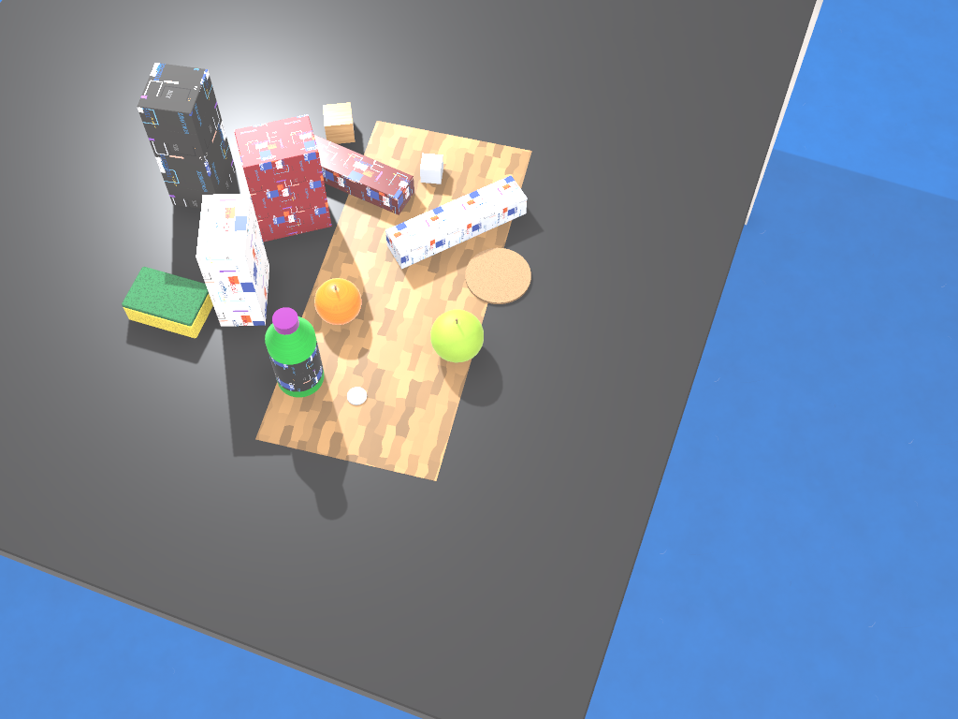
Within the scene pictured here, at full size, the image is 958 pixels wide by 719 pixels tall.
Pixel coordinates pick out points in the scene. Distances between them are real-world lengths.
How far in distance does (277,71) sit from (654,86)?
56.2cm

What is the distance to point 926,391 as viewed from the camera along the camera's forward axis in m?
2.172

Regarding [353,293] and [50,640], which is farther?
[50,640]

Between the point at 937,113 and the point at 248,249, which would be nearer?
the point at 248,249

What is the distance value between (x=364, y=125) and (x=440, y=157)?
5.59 inches

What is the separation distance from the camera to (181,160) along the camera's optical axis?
152.1cm

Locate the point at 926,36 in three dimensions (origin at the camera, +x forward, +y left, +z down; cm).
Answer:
(262.2, -100.9, -72.9)

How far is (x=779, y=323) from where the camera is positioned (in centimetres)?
224.4

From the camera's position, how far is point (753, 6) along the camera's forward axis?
5.935 ft

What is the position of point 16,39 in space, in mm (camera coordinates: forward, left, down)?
(1767, 703, -486)

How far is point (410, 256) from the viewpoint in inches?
60.88

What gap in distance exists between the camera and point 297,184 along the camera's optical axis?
4.928 feet

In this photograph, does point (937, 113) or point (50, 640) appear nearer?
point (50, 640)

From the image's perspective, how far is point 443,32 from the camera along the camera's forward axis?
70.02 inches

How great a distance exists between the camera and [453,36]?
1.775 m

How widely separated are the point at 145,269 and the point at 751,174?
2.765 ft

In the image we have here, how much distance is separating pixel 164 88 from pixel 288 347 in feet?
1.232
